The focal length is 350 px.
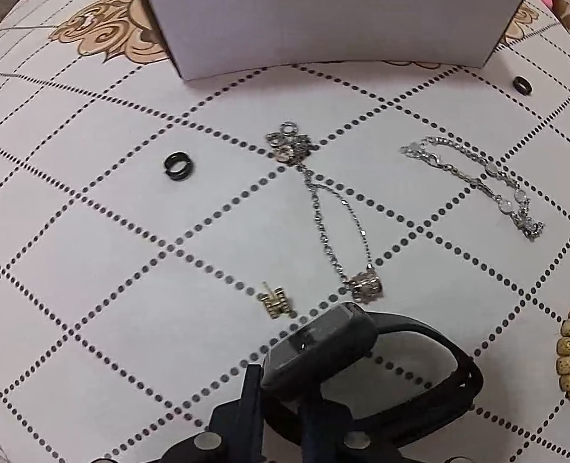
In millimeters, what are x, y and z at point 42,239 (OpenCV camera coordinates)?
(-124, -1, 145)

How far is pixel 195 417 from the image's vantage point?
0.386ft

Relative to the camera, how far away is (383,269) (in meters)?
0.135

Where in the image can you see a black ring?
(179, 165)

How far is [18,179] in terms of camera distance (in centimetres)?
15.9

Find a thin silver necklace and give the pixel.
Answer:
(335, 218)

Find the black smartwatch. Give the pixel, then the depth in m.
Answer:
(321,347), 0.092 m

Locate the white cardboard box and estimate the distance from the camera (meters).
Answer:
[332, 17], 0.141 meters

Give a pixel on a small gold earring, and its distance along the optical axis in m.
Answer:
[277,300], 0.132 m

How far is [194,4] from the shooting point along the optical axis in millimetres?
122

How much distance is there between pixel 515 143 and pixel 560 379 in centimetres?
12.5

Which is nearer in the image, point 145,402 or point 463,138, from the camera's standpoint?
point 145,402

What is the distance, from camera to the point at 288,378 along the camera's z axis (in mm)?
92

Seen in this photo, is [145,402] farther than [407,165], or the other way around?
[407,165]

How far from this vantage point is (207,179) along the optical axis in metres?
0.150

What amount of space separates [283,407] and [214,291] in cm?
5.4

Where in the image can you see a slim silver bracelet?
(477, 185)

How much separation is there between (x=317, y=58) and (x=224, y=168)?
0.266 feet

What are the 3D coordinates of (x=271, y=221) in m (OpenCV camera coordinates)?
(-0.006, -0.004, 0.142)

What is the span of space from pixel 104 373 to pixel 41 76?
0.215 m

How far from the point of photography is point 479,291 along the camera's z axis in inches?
5.12

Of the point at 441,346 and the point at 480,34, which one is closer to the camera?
the point at 441,346

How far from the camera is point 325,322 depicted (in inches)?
4.12
